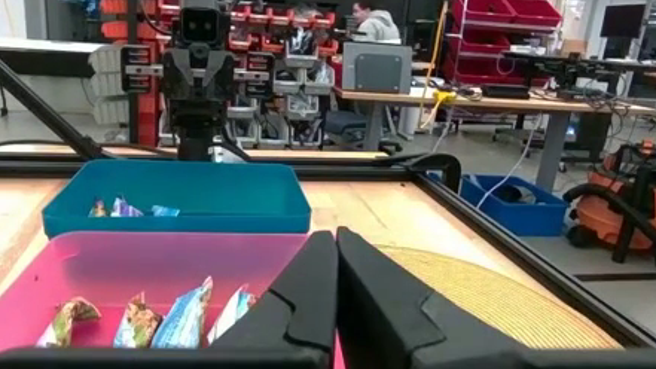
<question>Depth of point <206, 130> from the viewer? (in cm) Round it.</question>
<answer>71 centimetres.</answer>
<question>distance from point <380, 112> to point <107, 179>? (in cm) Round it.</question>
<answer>210 centimetres.</answer>
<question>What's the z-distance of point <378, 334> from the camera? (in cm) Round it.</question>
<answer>7 centimetres.</answer>
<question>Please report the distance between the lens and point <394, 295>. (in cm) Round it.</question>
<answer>7 centimetres.</answer>
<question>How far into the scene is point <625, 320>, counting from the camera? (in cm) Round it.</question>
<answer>45 centimetres.</answer>
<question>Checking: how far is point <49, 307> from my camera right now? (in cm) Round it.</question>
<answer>35 centimetres.</answer>
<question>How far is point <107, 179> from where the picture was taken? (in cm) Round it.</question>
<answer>56 centimetres.</answer>
